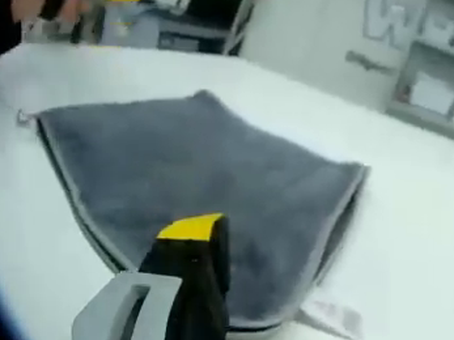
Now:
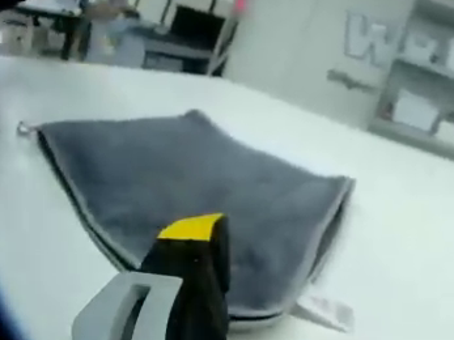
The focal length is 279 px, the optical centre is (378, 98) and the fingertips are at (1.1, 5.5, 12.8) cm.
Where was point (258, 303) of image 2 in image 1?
[257, 313]
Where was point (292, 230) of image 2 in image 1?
[301, 222]
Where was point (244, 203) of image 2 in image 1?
[251, 192]
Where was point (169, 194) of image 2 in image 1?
[169, 183]
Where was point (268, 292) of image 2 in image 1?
[268, 300]
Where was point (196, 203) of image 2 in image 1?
[199, 192]
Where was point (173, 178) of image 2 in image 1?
[178, 163]
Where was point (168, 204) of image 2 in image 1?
[166, 195]
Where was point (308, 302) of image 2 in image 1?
[312, 308]
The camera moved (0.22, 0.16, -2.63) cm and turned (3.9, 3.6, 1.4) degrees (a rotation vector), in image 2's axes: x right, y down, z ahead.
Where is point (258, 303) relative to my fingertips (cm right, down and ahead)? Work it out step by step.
Match in image 1: (257, 313)
Lens distortion: too large to triangulate
Depth ~ 13.3 cm
Right of the camera ~ -7.9 cm
Down from the camera ~ 13.5 cm
From the fingertips = (right, down, depth) - fingertips = (-7.9, 13.5, 13.3) - (1.1, 5.5, 12.8) = (-9.0, 8.0, 0.5) cm
Between the fingers? no
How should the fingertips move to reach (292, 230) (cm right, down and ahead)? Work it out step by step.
Match in image 1: (301, 222)
Lens distortion: too large to triangulate
Depth ~ 25.2 cm
Right of the camera ~ -8.8 cm
Down from the camera ~ 13.6 cm
From the fingertips = (right, down, depth) - fingertips = (-8.8, 13.6, 25.2) - (1.1, 5.5, 12.8) = (-9.9, 8.1, 12.4) cm
Between the fingers? no
